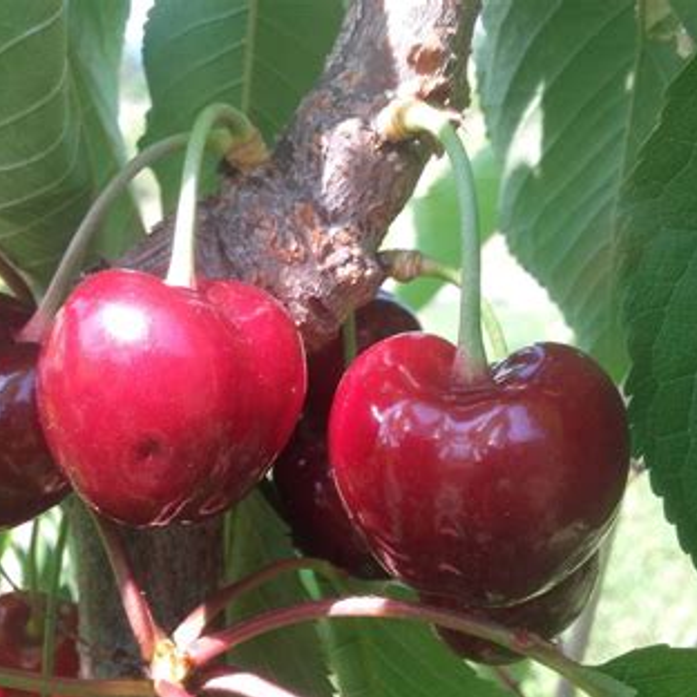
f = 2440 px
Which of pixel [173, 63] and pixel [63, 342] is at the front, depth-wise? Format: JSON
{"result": "pixel [63, 342]"}
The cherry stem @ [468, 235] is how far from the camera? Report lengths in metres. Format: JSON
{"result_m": 0.226}
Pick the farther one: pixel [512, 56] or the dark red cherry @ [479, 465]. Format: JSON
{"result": "pixel [512, 56]"}
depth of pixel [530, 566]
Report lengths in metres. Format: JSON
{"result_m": 0.220}
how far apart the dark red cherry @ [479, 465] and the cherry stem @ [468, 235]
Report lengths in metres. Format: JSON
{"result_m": 0.023}
